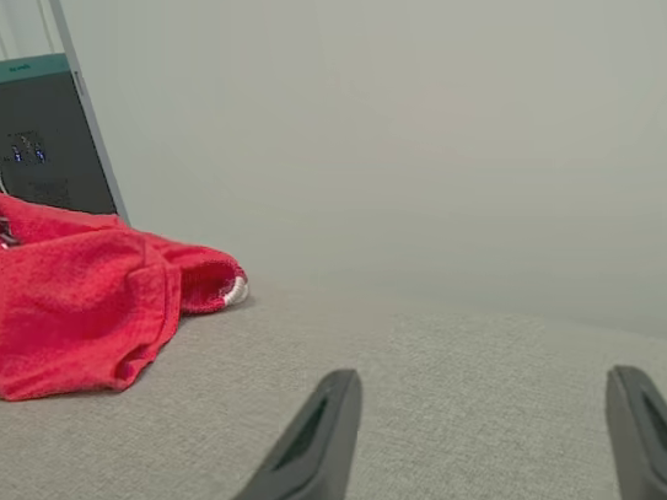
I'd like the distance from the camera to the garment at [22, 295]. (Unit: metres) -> around 0.400 m
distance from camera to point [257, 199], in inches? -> around 35.5 in
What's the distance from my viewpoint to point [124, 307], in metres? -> around 0.432 m
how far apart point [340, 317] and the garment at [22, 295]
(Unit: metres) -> around 0.184 m
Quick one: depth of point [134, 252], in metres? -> around 0.465 m
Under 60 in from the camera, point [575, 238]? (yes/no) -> yes
